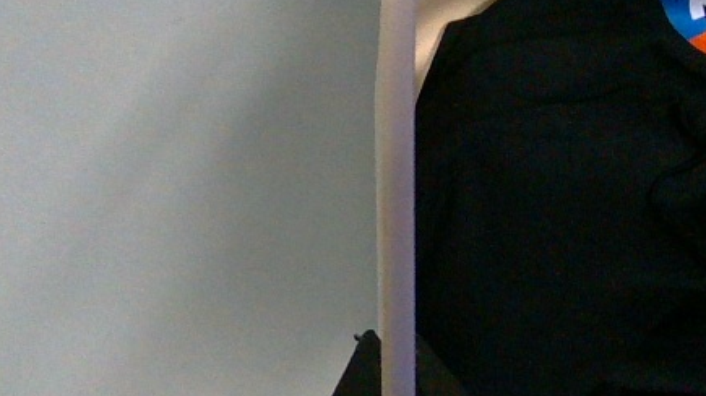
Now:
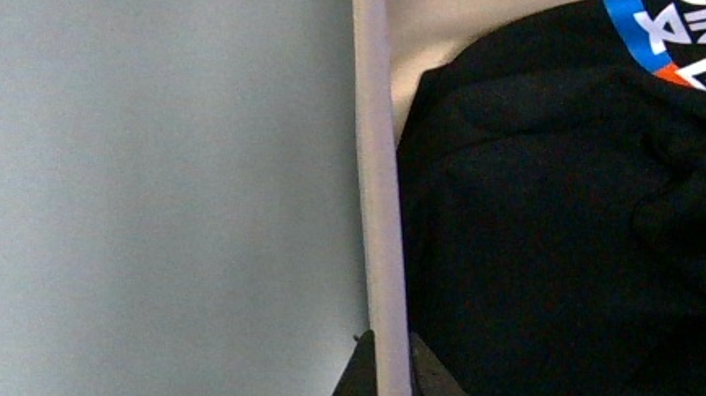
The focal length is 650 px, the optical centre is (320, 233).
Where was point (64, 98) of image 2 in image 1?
out of view
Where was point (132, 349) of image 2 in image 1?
[218, 174]
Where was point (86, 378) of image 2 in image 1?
[174, 199]
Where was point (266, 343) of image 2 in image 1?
[345, 176]
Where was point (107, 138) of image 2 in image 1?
out of view
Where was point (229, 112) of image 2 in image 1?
out of view
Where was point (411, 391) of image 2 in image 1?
on the gripper
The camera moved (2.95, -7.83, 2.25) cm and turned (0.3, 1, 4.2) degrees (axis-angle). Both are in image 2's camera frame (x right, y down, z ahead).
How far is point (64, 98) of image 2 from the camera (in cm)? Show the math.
Match in image 1: out of view, so can't triangulate
Depth by eye ≈ 31.0 cm
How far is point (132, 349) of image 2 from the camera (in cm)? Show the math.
Match in image 1: (218, 174)
Lens distortion: small
Without the rotation = (218, 174) rotated by (-0.3, -1, -4.2) degrees = (202, 185)
Shift in y = 185 − 349 = -164 px
Pixels from centre = 185 − 233 = -48 px
Depth = (focal length × move down − pixels from centre × move ahead) ÷ shift = (650 × (-7.83) − (-48) × 2.25) ÷ (-164) = (-5089.5 − (-108)) ÷ (-164) = -4981.5 ÷ (-164) = 30.4 cm
